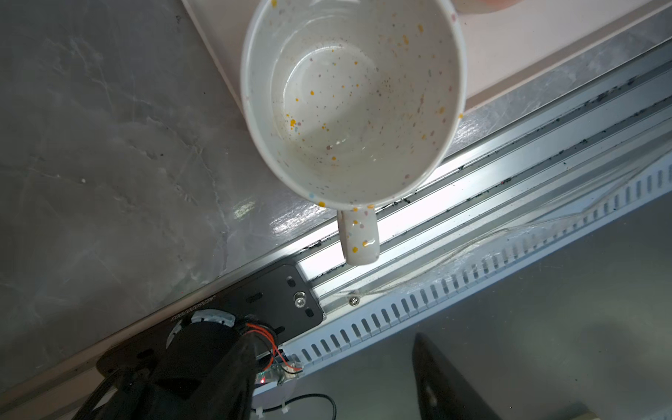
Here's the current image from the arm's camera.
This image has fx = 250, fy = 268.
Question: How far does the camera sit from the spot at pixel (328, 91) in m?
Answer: ~0.179 metres

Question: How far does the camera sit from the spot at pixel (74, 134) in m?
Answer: ~0.173 metres

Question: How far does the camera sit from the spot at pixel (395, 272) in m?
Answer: ~0.240 metres

